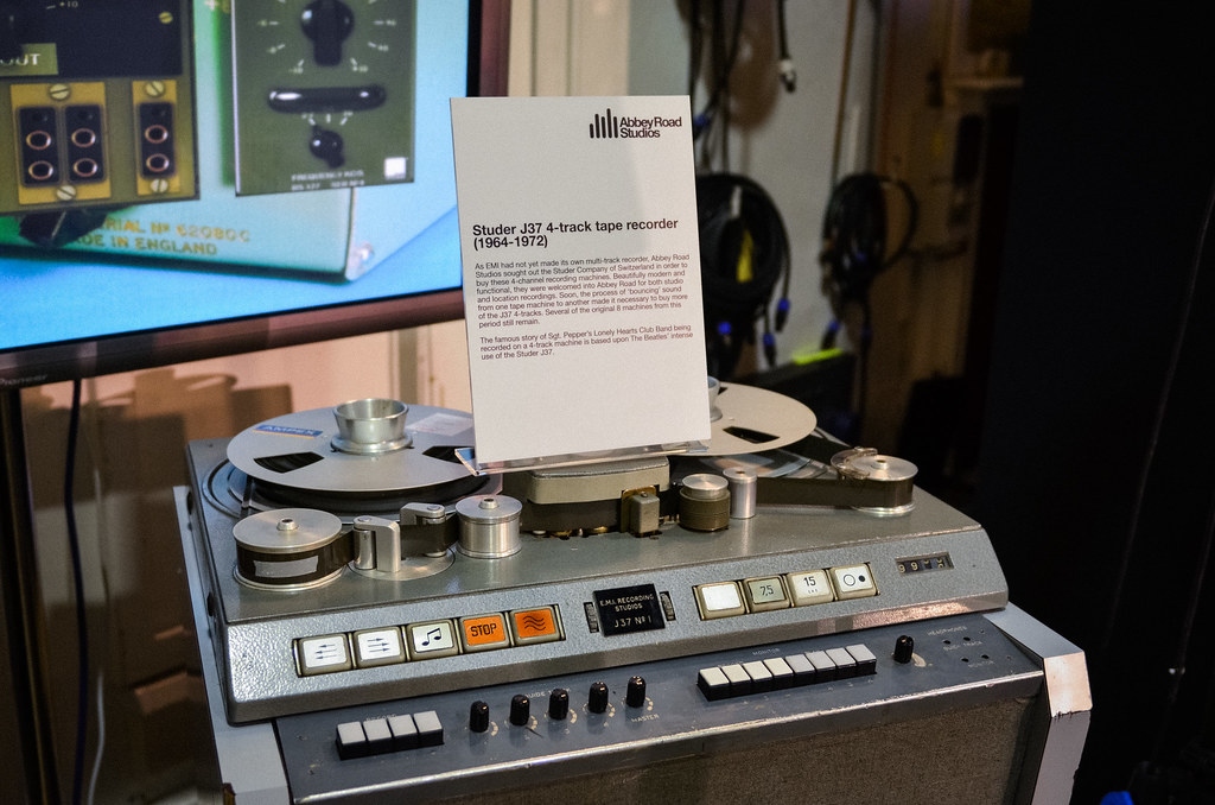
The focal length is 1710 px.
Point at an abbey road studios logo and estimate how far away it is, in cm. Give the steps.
Position in the image: (629, 126)
Edges: (590, 127), (681, 124)
Size in pixels = sqrt((681 - 590)^2 + (127 - 124)^2) = 91 px
Actual size ≈ 7.4 cm
Distance from the camera = focal length * actual size / size in pixels = 1710 * 7.4 / 91 = 139.1 cm
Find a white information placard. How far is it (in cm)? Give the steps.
Position in the image: (579, 274)
Edges: (565, 100), (595, 450)
Size in pixels = sqrt((595 - 565)^2 + (450 - 100)^2) = 351 px
Actual size ≈ 28.1 cm
Distance from the camera = focal length * actual size / size in pixels = 1710 * 28.1 / 351 = 136.9 cm
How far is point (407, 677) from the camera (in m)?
1.262
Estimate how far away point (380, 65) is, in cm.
175.5
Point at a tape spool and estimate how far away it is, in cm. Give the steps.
Position in the image: (356, 456)
Edges: (230, 461), (470, 444)
Size in pixels = sqrt((470 - 230)^2 + (461 - 444)^2) = 241 px
Actual size ≈ 21.3 cm
Distance from the camera = focal length * actual size / size in pixels = 1710 * 21.3 / 241 = 151.1 cm
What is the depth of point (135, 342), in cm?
161.6
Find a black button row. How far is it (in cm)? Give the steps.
Position in the image: (787, 671)
Edges: (697, 686), (876, 658)
Size in pixels = sqrt((876 - 697)^2 + (686 - 658)^2) = 181 px
Actual size ≈ 14.1 cm
Distance from the camera = focal length * actual size / size in pixels = 1710 * 14.1 / 181 = 133.2 cm
